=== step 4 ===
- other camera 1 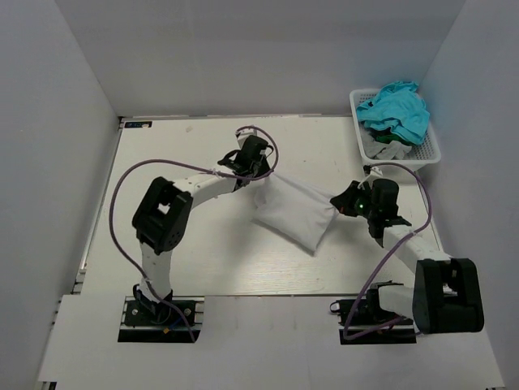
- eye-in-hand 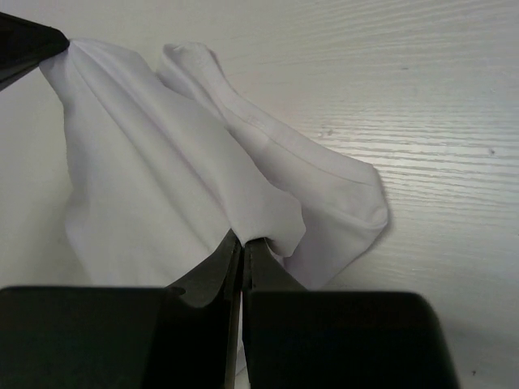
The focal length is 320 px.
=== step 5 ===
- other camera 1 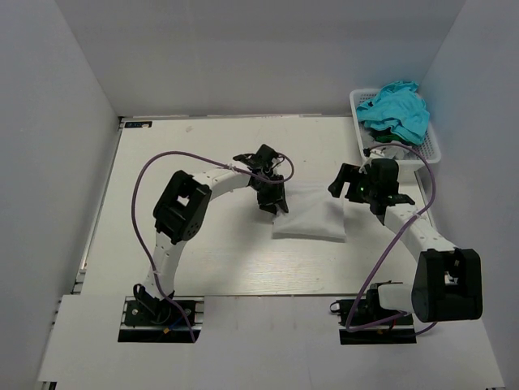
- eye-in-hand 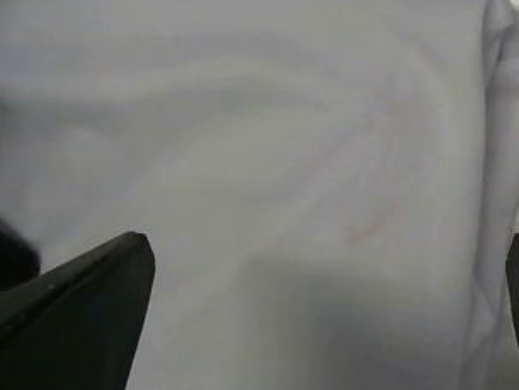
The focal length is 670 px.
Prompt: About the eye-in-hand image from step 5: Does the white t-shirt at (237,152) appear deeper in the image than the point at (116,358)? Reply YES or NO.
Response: YES

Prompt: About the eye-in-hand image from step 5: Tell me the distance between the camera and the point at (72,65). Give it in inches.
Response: Around 11.4 inches.

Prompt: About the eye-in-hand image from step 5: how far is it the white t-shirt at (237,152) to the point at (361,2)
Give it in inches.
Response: About 3.0 inches apart.

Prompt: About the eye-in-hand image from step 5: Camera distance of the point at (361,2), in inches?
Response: Maybe 9.4 inches.

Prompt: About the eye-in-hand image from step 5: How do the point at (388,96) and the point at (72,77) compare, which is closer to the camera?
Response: The point at (388,96) is nearer the lens.

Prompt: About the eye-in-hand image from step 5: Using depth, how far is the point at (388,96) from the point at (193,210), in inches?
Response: About 3.6 inches, straight-line.

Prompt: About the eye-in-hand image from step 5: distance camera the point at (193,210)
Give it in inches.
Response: Maybe 10.8 inches.

